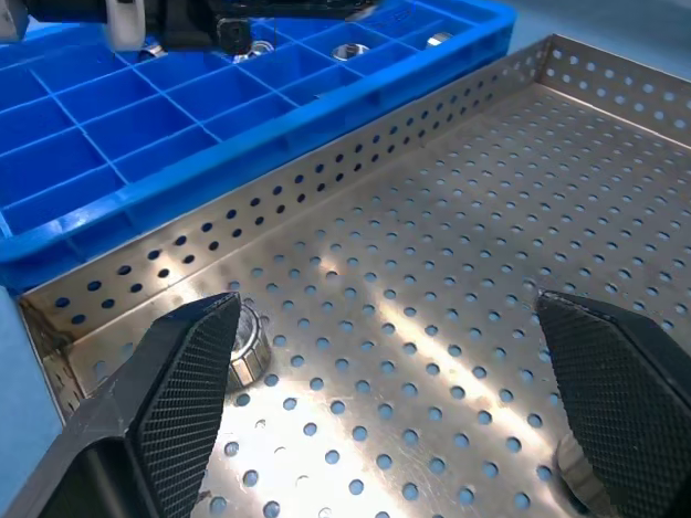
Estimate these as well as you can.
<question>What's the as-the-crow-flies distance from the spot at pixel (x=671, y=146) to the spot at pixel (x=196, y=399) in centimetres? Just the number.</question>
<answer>39.5</answer>
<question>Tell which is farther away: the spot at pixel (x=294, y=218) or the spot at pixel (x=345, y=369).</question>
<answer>spot at pixel (x=294, y=218)</answer>
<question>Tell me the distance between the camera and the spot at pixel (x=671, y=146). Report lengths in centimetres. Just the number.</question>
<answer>33.6</answer>
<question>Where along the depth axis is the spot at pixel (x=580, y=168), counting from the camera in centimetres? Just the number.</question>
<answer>32.0</answer>
